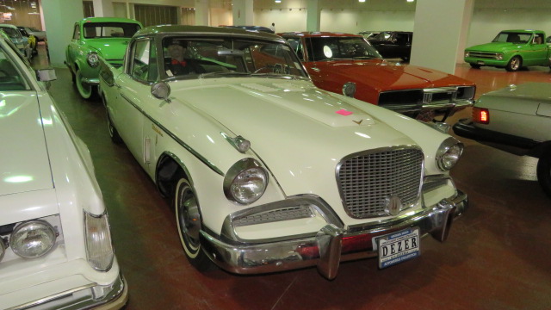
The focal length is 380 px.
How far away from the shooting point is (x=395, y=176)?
222 cm

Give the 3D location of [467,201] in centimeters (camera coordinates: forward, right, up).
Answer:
(256, 128, -31)

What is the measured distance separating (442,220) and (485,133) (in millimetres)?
2095

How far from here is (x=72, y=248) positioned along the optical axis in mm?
1485

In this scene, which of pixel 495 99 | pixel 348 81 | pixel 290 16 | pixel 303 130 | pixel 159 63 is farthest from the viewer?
pixel 290 16

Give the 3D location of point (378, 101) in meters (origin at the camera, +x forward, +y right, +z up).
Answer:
(4.55, 1.22, 0.64)

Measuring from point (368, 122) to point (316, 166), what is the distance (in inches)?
23.5

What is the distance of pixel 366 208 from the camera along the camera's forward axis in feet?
7.03

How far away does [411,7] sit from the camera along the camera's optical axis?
21609mm

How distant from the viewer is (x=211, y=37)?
3305 millimetres

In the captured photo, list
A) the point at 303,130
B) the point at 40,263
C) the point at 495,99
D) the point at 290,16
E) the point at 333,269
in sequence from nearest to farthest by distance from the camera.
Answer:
the point at 40,263 → the point at 333,269 → the point at 303,130 → the point at 495,99 → the point at 290,16

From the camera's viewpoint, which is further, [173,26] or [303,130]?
[173,26]

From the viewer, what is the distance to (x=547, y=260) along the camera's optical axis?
108 inches

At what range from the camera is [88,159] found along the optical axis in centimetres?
204

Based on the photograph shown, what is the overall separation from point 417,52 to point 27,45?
41.0ft

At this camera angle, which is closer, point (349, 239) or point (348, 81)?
point (349, 239)

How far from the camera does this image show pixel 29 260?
1441 mm

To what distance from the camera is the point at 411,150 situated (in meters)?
2.28

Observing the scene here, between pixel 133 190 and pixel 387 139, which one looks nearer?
pixel 387 139

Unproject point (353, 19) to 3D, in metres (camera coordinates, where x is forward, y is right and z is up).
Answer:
(24.14, 4.91, 8.55)

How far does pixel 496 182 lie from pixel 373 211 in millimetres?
2657

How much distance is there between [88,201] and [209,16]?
92.6ft

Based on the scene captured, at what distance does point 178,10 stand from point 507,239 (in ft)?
87.4
